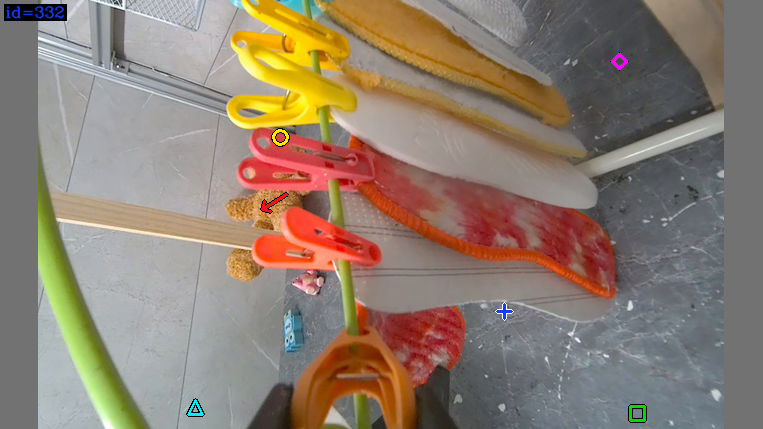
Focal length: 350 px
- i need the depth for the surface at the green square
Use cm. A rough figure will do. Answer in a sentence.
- The surface at the green square is at a depth of 27 cm.
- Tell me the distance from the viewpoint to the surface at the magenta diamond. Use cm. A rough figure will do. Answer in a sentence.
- The distance between the lens and the surface at the magenta diamond is 31 cm.
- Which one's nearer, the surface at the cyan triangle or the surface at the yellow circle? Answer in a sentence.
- When the surface at the cyan triangle and the surface at the yellow circle are compared by distance to the camera, the closer is the surface at the yellow circle.
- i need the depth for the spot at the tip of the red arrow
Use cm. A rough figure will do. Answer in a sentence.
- The camera is separated from the spot at the tip of the red arrow by 72 cm.
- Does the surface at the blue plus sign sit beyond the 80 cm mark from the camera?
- No
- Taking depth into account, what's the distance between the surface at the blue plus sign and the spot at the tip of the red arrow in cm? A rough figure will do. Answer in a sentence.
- The vector from the surface at the blue plus sign to the spot at the tip of the red arrow has a length of 53 cm.
